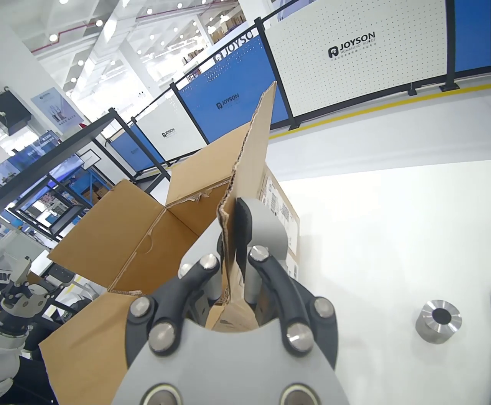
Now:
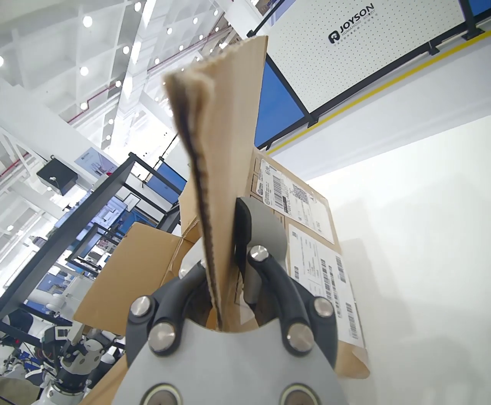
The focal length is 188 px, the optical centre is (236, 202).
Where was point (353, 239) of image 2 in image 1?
[308, 236]
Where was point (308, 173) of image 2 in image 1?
[280, 174]
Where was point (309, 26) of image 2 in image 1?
[315, 33]
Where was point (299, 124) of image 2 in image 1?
[282, 124]
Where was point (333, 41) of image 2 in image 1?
[331, 56]
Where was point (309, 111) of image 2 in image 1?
[294, 115]
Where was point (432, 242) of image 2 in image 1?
[363, 248]
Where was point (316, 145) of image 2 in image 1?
[292, 148]
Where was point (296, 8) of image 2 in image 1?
[308, 12]
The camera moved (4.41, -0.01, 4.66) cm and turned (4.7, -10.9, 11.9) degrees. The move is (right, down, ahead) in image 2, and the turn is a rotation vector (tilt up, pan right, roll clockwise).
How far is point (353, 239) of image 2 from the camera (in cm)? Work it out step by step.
In image 1: (308, 236)
Lens distortion: small
Without the rotation = (308, 236) rotated by (-4.7, 10.9, -11.9) degrees = (362, 235)
Shift in x = 362 - 353 = 9 px, too small to triangulate
Depth by eye ≈ 31.6 cm
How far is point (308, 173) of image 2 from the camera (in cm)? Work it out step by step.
In image 1: (280, 174)
Lens distortion: small
Without the rotation = (280, 174) rotated by (-4.7, 10.9, -11.9) degrees = (313, 176)
Shift in x = 313 - 308 = 5 px, too small to triangulate
Depth by eye ≈ 166.4 cm
